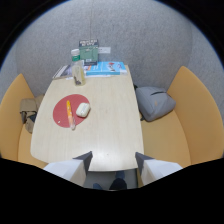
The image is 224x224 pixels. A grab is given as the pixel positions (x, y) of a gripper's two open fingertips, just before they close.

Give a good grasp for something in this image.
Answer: [[74, 115], [91, 106]]

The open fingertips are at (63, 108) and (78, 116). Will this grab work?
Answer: No

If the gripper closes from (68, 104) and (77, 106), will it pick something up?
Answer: No

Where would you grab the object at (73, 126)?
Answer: [[66, 116], [75, 112]]

